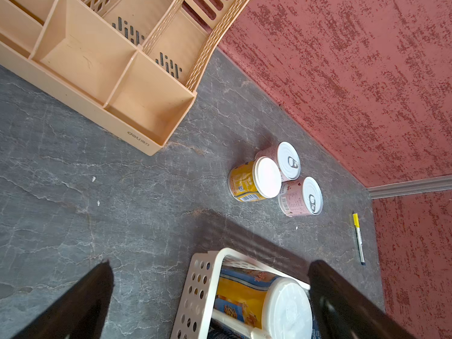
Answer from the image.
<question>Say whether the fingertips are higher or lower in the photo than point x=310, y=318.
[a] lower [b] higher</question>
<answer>[b]</answer>
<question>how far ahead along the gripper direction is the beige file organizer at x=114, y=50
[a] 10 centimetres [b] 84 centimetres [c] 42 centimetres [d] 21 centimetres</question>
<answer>[d]</answer>
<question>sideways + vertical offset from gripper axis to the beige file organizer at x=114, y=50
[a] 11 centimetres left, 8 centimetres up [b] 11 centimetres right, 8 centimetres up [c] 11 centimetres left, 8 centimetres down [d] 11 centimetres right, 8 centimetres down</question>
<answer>[a]</answer>
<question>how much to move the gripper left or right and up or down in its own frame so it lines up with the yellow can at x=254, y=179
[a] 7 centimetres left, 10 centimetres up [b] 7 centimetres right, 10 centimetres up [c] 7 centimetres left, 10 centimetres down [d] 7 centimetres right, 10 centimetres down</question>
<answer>[d]</answer>
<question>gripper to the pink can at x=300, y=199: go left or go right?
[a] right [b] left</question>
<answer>[a]</answer>
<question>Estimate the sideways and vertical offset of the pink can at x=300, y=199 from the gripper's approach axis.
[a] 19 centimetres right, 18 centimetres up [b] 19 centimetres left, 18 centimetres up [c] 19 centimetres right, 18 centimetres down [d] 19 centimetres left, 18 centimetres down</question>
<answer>[c]</answer>
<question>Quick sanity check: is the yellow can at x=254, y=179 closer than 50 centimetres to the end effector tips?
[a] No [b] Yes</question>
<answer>[b]</answer>
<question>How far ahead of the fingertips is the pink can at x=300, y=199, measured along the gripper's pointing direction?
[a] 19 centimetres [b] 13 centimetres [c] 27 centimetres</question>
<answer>[c]</answer>
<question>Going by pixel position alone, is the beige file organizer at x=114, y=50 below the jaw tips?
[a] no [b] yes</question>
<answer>[a]</answer>
